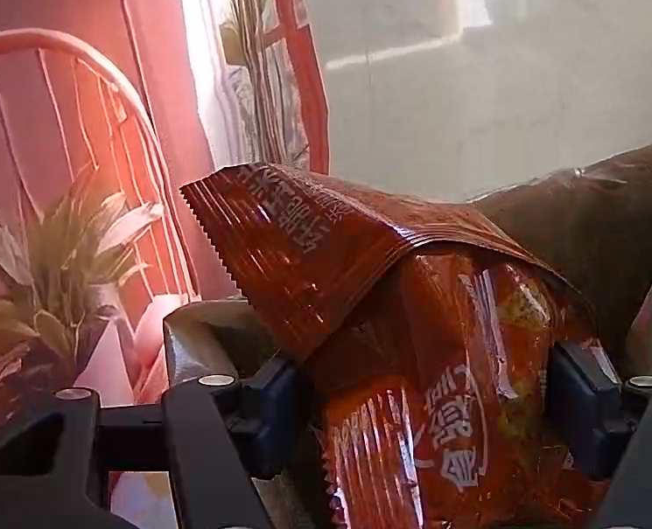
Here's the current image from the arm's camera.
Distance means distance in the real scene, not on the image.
Prompt: need distance pixel x=163, y=226 to pixel x=646, y=63
Answer in a sentence.
Response: That's roughly 121.7 cm.

Prompt: What's the distance to pixel x=163, y=226 from the camera position? Tell me briefly.
Response: 59.6 cm or so.

Prompt: How far do you reckon pixel x=439, y=337 is from pixel x=587, y=252? Tell me briefly.
Response: Looks like 20.1 cm.

Prompt: Depth comparison between pixel x=21, y=358 and pixel x=241, y=344: which is farther? Answer in a sentence.
Response: Pixel x=21, y=358 is further away.

Prompt: Farther one, pixel x=646, y=63 or pixel x=128, y=236? Answer in a sentence.
Response: Pixel x=646, y=63 is farther.

